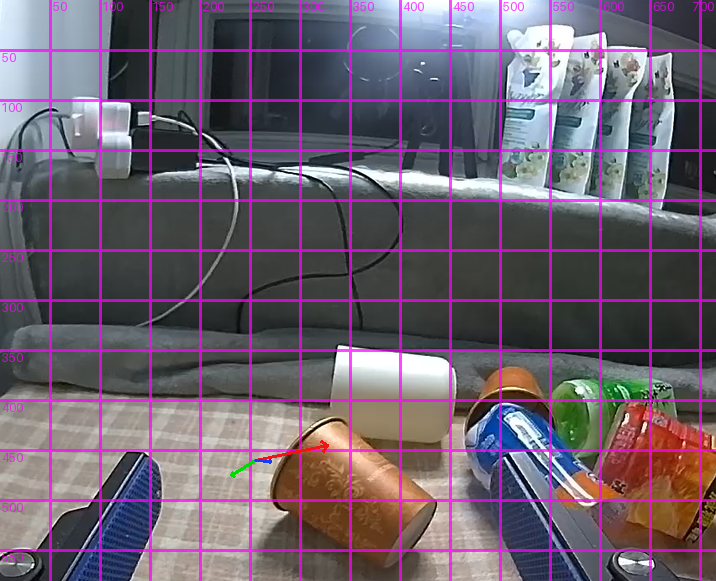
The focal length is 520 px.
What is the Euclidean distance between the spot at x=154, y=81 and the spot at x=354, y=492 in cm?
108.2 centimeters
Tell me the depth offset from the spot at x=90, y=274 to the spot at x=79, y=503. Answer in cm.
-17.5 centimeters
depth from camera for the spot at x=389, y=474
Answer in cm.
29.1 centimeters
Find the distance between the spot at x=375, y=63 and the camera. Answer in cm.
118.0 centimeters
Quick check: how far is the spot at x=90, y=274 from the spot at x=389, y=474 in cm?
36.3 centimeters
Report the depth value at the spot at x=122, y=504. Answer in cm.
8.8 centimeters
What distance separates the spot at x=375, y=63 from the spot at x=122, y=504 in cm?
124.8 centimeters
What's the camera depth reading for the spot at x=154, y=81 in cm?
105.3 centimeters
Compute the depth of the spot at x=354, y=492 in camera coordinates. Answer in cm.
27.9 centimeters
